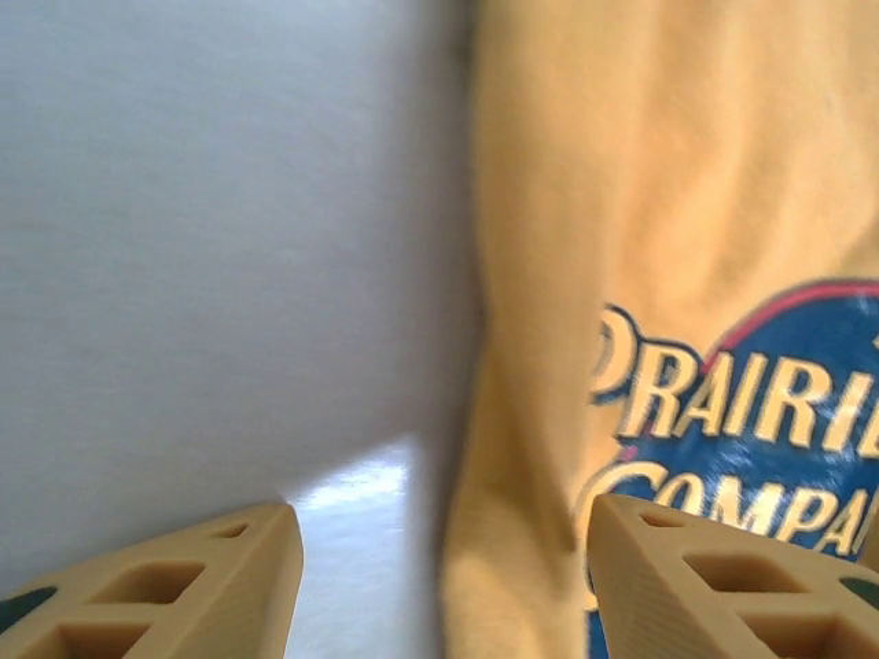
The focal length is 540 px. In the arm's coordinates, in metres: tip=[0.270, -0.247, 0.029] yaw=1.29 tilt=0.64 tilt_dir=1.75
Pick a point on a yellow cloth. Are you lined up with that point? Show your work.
Yellow cloth: at (676, 151)
Going straight down, the gripper lands at: (399, 489)
Error right in the picture ≈ 0.051 m
Error up in the picture ≈ 0.066 m
Picture right, in the arm's axes = (cos(yaw), sin(yaw)) = (cos(1.29), sin(1.29)) = (0.277, 0.961)
Picture up, in the arm's axes = (-sin(yaw), cos(yaw)) = (-0.961, 0.277)
Move = error right · picture right + error up · picture up = 0.051 · (0.277, 0.961) + 0.066 · (-0.961, 0.277) = (-0.049, 0.067) m
Target = tip + move = (0.270, -0.247) + (-0.049, 0.067) = (0.221, -0.180) m
Distance to move = √((-0.049)² + 0.067²) = 0.083 m
Lined up (within 0.02 m)? 0.083 ≥ 0.02, so no
